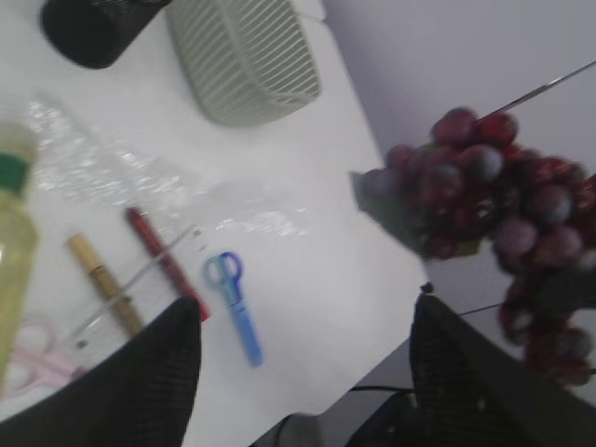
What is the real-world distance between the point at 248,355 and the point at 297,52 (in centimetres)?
39.1

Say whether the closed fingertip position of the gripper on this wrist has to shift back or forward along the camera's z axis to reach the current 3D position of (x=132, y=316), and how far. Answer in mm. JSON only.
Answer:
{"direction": "forward", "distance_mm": 256}

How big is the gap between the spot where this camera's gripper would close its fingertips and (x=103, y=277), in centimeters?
29.8

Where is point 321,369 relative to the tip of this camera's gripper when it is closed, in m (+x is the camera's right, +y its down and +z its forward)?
(0.025, 0.156, 0.428)

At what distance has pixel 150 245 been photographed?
0.42 meters

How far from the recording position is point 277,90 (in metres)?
0.63

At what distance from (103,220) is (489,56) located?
0.71 meters

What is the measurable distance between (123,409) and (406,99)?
35.57 inches

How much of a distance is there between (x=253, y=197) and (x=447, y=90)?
0.50 meters

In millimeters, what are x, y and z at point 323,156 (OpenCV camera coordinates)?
(40, -81, 720)

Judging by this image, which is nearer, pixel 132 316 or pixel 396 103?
pixel 132 316

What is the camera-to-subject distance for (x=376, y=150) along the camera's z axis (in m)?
0.87

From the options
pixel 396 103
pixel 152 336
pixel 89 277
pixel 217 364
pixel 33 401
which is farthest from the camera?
pixel 396 103

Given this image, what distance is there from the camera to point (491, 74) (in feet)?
2.70

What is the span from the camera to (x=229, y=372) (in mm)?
446

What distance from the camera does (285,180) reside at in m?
0.62

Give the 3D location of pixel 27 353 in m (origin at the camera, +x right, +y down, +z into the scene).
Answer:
(-0.187, 0.100, 0.319)

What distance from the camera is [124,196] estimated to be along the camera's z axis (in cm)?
42.4

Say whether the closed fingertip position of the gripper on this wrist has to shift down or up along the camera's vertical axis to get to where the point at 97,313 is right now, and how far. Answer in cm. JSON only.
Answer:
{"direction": "down", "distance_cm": 4.8}

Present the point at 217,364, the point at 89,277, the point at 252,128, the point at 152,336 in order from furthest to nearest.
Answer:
the point at 252,128
the point at 217,364
the point at 89,277
the point at 152,336

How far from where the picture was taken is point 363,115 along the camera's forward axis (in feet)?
3.16

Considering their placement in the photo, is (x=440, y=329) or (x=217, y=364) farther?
(x=217, y=364)

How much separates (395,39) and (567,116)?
334 millimetres

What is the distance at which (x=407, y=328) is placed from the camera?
28.59 inches

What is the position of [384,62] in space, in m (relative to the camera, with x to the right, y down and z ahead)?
(0.170, -0.288, 0.909)

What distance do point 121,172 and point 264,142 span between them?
0.23 meters

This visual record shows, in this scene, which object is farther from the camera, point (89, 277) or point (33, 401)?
point (89, 277)
